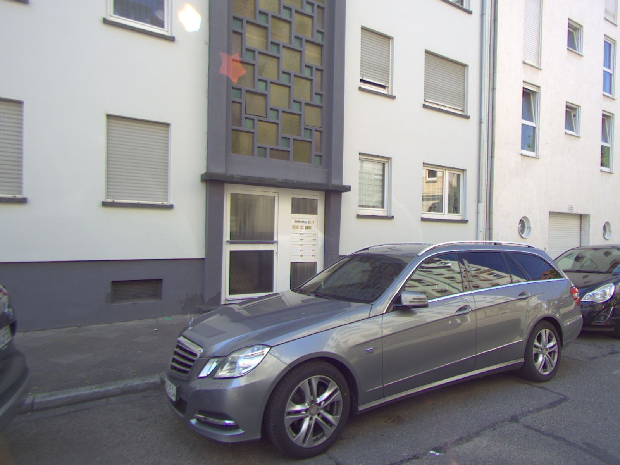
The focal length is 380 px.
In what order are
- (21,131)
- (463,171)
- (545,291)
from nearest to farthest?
(545,291), (21,131), (463,171)

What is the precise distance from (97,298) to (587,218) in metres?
15.7

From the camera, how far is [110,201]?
6375 mm

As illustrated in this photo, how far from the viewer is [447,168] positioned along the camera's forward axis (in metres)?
10.4

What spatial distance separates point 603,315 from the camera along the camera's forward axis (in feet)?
18.2

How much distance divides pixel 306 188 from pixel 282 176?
67 cm

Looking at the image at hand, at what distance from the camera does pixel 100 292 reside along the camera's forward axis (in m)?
6.37

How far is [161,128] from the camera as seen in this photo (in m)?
6.82

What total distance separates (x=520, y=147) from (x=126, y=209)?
1141 cm

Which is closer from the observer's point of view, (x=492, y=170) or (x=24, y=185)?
(x=24, y=185)

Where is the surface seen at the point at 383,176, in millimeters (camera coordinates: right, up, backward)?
(1803, 1309, -9272)

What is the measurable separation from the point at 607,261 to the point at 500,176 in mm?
3995

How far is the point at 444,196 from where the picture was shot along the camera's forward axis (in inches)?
406

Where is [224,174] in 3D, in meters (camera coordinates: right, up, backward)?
(-1.50, 0.99, -6.86)

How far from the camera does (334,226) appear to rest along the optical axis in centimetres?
821

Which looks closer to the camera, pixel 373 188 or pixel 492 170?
pixel 373 188

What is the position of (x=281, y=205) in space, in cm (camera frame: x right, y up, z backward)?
(-58, 52, -784)

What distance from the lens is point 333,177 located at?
8.10m

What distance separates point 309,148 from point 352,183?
1280 mm

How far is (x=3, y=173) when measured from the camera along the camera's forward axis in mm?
5823

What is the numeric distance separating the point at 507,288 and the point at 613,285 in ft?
10.5

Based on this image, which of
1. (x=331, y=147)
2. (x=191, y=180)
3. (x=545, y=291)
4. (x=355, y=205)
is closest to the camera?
(x=545, y=291)

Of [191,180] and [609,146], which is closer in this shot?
[191,180]
